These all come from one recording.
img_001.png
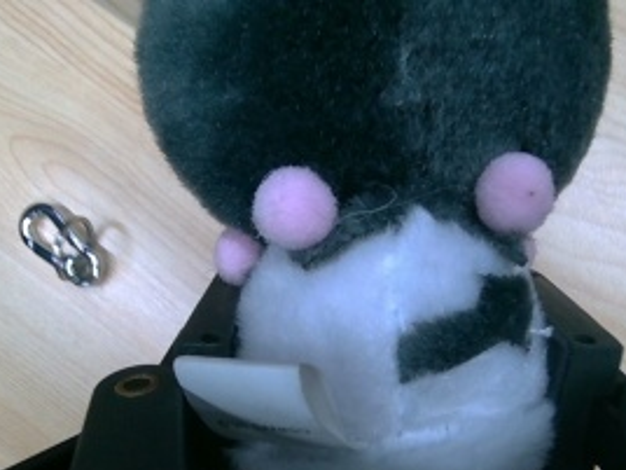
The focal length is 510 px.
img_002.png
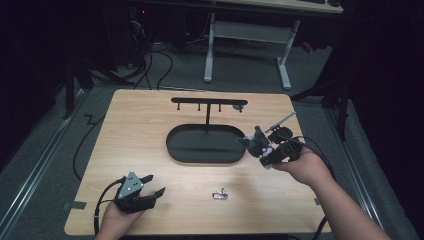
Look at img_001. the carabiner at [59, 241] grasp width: 2.5 centimeters
